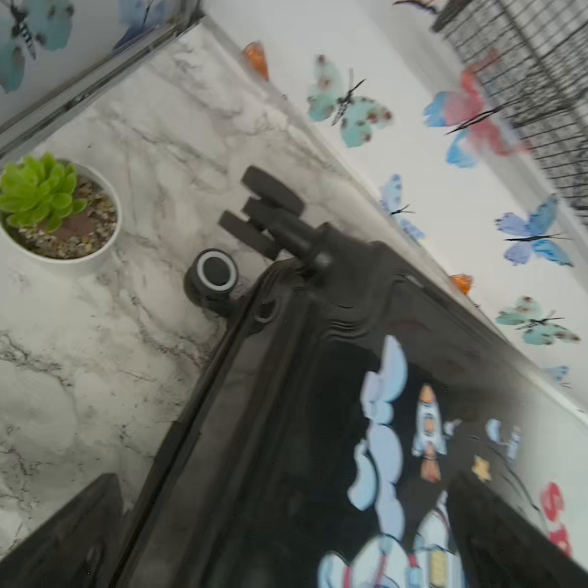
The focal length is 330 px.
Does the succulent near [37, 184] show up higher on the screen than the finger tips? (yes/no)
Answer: Yes.
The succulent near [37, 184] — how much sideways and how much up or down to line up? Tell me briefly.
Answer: 19.0 centimetres to the left and 4.6 centimetres up.
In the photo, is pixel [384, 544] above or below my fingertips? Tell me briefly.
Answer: In the photo, pixel [384, 544] is below the fingertips.
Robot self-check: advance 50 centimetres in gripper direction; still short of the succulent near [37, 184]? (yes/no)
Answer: No
